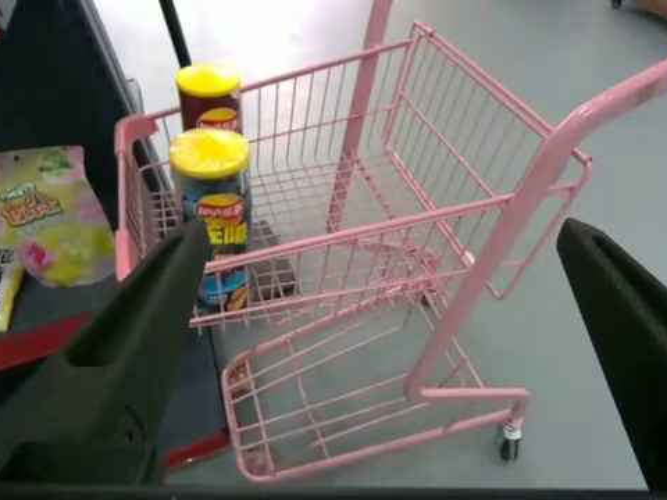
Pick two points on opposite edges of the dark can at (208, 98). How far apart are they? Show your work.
True size ~ 6.2 cm
Opposite edges: (179, 98), (239, 98)
Apparent size = 239 - 179 = 60 px
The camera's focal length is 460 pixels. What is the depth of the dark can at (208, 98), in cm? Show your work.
Depth = focal length * true size / apparent size = 460 * 6.2 / 60 = 47.5 cm
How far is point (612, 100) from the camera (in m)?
0.378
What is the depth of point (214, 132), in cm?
40.1
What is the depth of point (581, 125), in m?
0.383
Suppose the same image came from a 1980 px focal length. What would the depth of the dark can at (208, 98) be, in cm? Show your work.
Depth = focal length * true size / apparent size = 1980 * 6.2 / 60 = 204.6 cm
